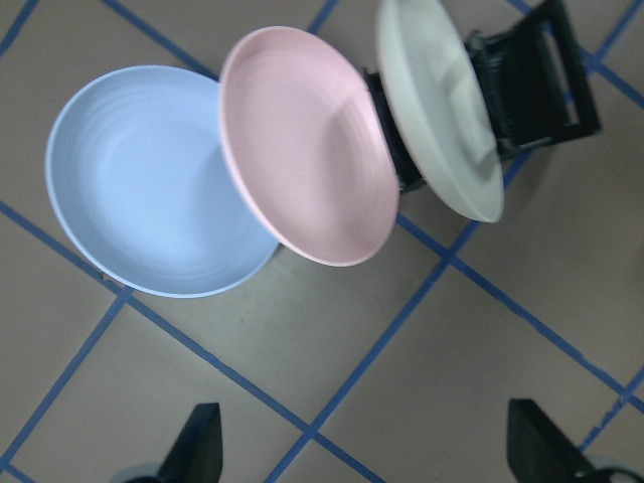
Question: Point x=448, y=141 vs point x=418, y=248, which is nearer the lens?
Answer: point x=448, y=141

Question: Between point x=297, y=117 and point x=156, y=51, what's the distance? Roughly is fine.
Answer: 167 millimetres

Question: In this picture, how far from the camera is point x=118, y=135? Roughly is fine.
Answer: 435 millimetres

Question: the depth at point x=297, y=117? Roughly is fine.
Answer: 389 millimetres

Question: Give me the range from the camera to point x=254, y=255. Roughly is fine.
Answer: 440 millimetres

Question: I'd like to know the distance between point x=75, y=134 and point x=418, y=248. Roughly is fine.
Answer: 340 millimetres

